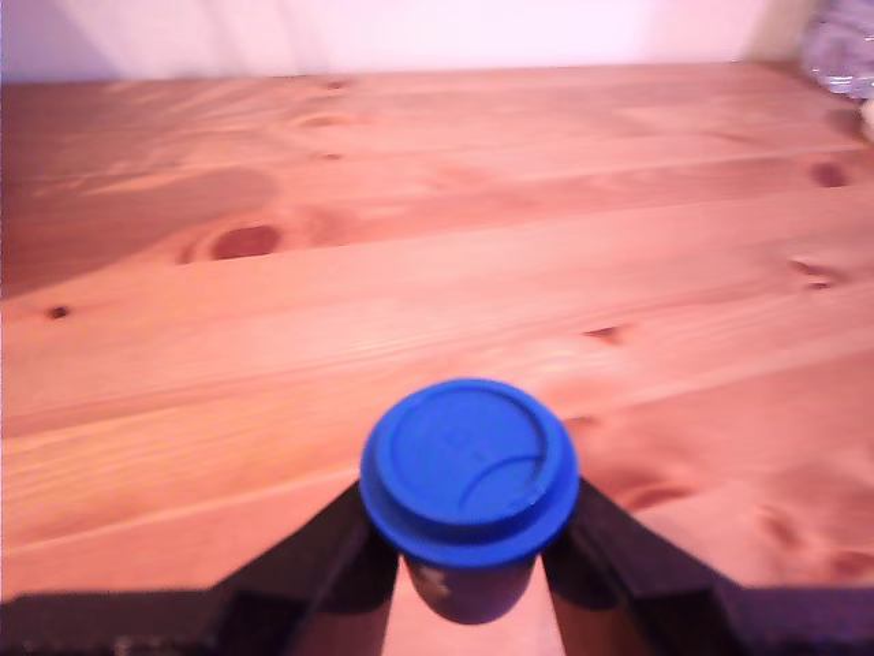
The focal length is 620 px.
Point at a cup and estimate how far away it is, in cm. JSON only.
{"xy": [469, 484], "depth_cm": 9.2}
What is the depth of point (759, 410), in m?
0.272
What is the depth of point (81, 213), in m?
0.329
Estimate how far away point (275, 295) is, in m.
0.296
